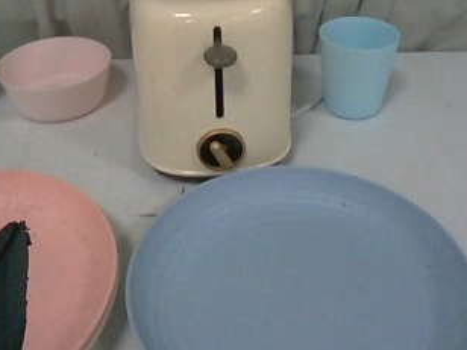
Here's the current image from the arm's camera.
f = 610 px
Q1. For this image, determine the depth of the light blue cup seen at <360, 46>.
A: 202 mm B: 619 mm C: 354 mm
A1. B

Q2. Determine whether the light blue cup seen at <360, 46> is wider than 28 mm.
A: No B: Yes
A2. B

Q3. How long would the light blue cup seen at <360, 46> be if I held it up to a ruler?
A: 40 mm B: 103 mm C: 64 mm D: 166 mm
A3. B

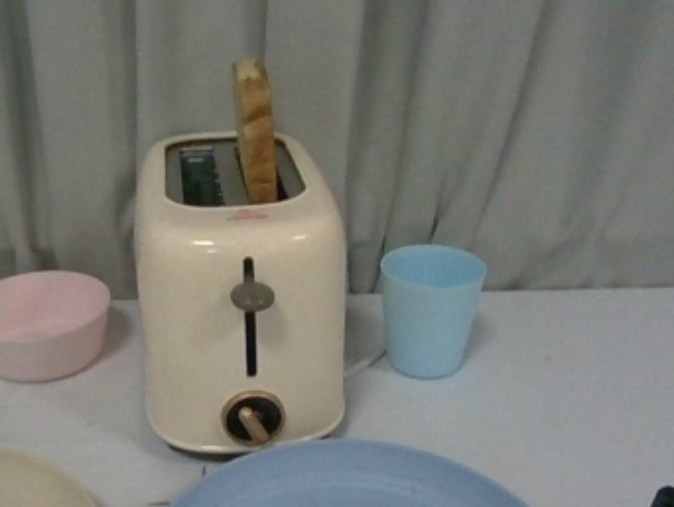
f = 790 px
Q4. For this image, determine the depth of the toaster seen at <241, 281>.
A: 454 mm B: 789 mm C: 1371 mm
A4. A

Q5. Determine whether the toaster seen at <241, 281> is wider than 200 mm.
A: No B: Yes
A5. A

